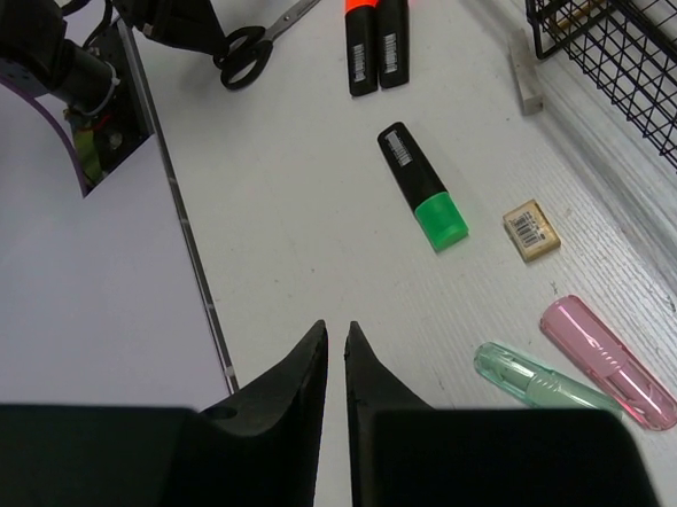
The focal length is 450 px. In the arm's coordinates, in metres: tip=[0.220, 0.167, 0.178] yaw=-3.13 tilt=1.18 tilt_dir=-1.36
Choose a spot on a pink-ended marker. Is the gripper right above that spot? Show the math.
Pink-ended marker: at (570, 326)
Where the gripper would land: (456, 364)
Error right in the image ≈ 0.070 m
Error up in the image ≈ 0.019 m
Image right, in the arm's axes = (cos(yaw), sin(yaw)) = (cos(-3.13), sin(-3.13)) = (-1.000, -0.012)
Image up, in the arm's axes = (-sin(yaw), cos(yaw)) = (0.012, -1.000)
Move = error right × image right + error up × image up = 0.070 × (-1.000, -0.012) + 0.019 × (0.012, -1.000) = (-0.070, -0.020) m
Target = tip + move = (0.220, 0.167) + (-0.070, -0.020) = (0.150, 0.147) m
Distance to move = √((-0.070)² + (-0.020)²) = 0.073 m
Lined up (within 0.02 m)? 0.073 ≥ 0.02, so no
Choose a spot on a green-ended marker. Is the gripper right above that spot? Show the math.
Green-ended marker: at (438, 217)
Where the gripper would land: (456, 364)
Error right in the image ≈ -0.003 m
Error up in the image ≈ 0.096 m
Image right, in the arm's axes = (cos(yaw), sin(yaw)) = (cos(-3.13), sin(-3.13)) = (-1.000, -0.012)
Image up, in the arm's axes = (-sin(yaw), cos(yaw)) = (0.012, -1.000)
Move = error right × image right + error up × image up = -0.003 × (-1.000, -0.012) + 0.096 × (0.012, -1.000) = (0.004, -0.096) m
Target = tip + move = (0.220, 0.167) + (0.004, -0.096) = (0.224, 0.071) m
Distance to move = √(0.004² + (-0.096)²) = 0.096 m
Lined up (within 0.02 m)? 0.096 ≥ 0.02, so no
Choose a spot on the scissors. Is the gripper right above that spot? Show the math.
Scissors: at (255, 51)
Where the gripper would land: (456, 364)
Error right in the image ≈ -0.179 m
Error up in the image ≈ 0.301 m
Image right, in the arm's axes = (cos(yaw), sin(yaw)) = (cos(-3.13), sin(-3.13)) = (-1.000, -0.012)
Image up, in the arm's axes = (-sin(yaw), cos(yaw)) = (0.012, -1.000)
Move = error right × image right + error up × image up = -0.179 × (-1.000, -0.012) + 0.301 × (0.012, -1.000) = (0.183, -0.299) m
Target = tip + move = (0.220, 0.167) + (0.183, -0.299) = (0.403, -0.132) m
Distance to move = √(0.183² + (-0.299)²) = 0.351 m
Lined up (within 0.02 m)? 0.351 ≥ 0.02, so no
